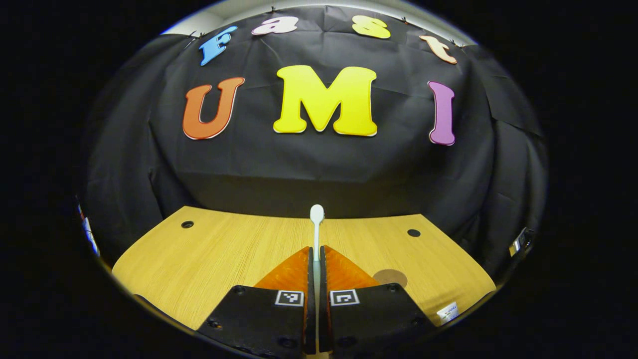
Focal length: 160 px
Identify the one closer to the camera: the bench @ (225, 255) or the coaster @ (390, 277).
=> coaster
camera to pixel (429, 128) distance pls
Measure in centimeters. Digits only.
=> 44.8
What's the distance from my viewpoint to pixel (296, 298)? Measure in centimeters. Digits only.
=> 6.0
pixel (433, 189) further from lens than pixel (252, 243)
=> Yes.
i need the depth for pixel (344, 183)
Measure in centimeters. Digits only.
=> 51.3
